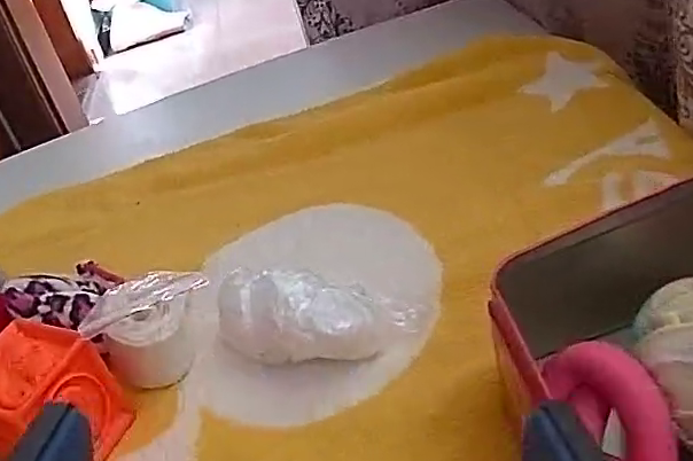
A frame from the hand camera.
narrower than 8 cm, the small white roll? Yes or no?
Yes.

